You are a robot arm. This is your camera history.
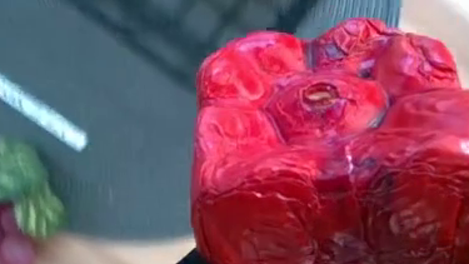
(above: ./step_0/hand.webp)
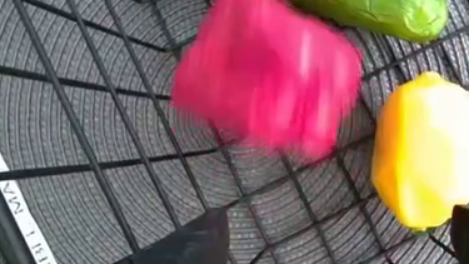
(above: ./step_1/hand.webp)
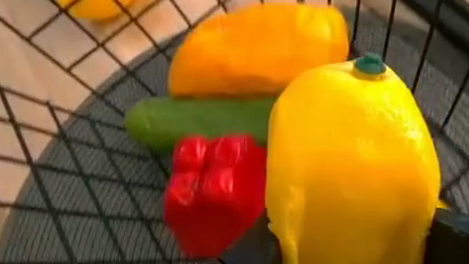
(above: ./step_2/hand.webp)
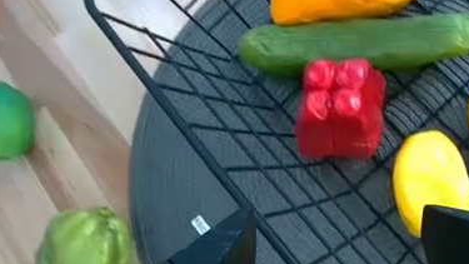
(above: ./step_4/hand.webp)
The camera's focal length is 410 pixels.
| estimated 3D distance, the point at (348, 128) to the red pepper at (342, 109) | 15 millimetres |
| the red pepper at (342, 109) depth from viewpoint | 226 millimetres |
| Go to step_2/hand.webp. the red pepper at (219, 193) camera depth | 196 millimetres |
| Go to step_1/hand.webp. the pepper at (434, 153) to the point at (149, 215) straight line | 144 millimetres |
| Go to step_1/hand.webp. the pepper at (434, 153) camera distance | 164 millimetres |
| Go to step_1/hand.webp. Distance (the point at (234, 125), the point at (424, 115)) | 83 millimetres |
